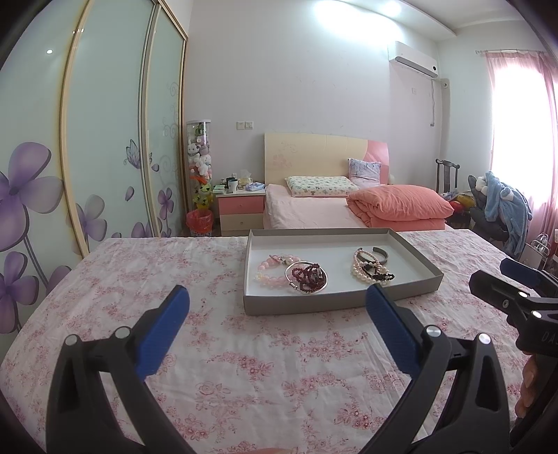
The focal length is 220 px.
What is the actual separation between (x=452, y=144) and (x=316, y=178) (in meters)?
2.184

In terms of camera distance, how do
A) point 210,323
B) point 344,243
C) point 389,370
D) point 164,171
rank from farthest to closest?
point 164,171 > point 344,243 > point 210,323 > point 389,370

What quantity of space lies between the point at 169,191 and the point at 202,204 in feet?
1.326

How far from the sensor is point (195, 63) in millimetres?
1666

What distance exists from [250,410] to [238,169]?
7.343 ft

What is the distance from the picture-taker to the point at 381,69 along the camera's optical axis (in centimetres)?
187.6

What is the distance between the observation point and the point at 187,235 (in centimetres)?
205.9

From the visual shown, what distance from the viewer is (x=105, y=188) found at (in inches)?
33.04

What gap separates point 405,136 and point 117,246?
300.9 centimetres

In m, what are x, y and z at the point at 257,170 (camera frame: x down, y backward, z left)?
(-0.607, -2.232, 0.226)

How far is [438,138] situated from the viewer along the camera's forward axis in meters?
2.293

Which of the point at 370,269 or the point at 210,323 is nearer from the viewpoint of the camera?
the point at 210,323

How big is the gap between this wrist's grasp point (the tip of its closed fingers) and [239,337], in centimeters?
14.4

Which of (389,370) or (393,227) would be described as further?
(393,227)

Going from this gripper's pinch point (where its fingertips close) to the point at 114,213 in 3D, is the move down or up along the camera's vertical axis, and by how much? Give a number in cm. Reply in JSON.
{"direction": "up", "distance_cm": 11.6}

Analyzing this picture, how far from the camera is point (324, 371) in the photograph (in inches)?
7.27

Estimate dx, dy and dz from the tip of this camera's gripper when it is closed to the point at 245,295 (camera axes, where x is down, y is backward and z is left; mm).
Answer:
(48, -120, 40)

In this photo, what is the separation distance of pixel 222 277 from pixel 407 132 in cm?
290.9

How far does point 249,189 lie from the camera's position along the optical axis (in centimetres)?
202.7

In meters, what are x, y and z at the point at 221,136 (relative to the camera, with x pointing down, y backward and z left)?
(-0.954, -2.042, 0.596)

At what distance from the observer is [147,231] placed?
1.344 m

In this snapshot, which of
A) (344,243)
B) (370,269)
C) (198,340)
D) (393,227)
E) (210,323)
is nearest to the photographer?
(198,340)

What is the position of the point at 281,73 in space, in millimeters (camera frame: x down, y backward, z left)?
(-1632, -1845, -31)

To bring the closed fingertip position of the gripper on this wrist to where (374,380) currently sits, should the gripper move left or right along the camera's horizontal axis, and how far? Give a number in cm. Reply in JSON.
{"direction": "right", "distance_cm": 10.1}

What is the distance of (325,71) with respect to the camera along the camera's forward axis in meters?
1.868

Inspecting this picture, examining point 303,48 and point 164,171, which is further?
point 303,48

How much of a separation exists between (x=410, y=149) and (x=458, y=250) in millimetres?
2547
